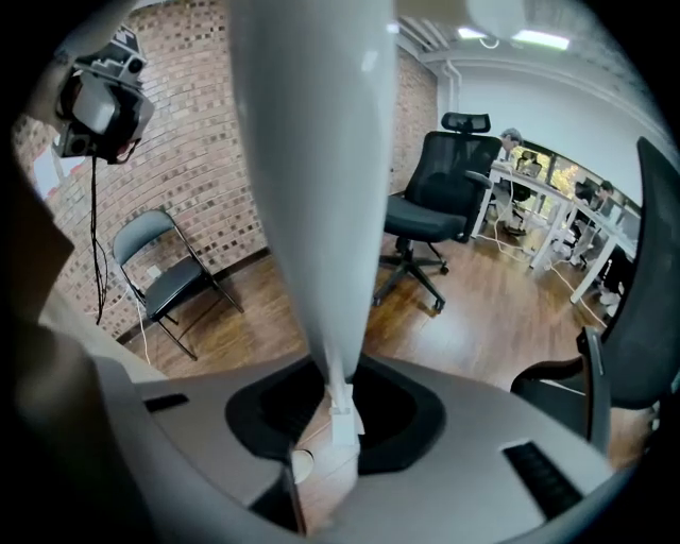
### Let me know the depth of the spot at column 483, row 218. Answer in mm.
1570 millimeters

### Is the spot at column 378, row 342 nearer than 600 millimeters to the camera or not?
Nope

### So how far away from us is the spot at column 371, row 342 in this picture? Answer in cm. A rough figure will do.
77 centimeters

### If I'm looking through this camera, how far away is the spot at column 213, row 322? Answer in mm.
904 millimeters

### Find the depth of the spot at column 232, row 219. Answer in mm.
1087 millimeters

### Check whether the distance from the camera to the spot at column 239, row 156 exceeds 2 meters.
Nope

